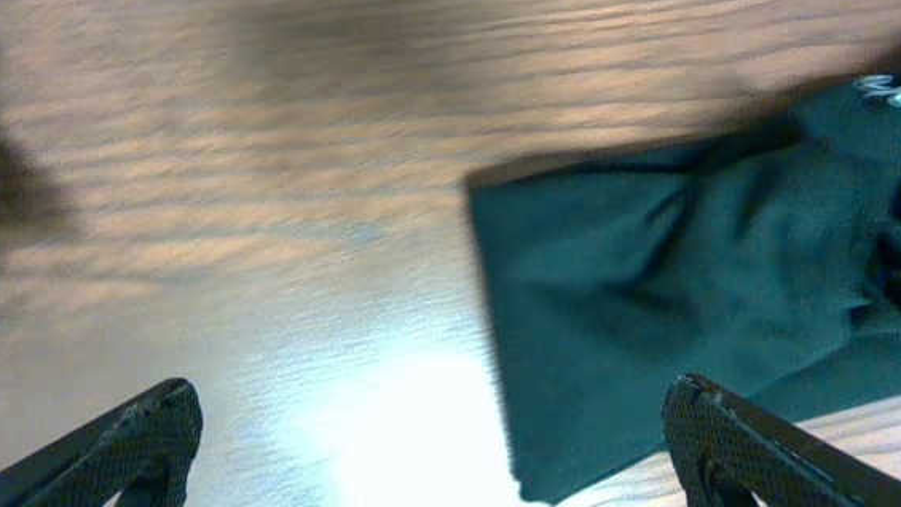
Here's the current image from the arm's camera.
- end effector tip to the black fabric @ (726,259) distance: 224 mm
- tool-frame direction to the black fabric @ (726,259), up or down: down
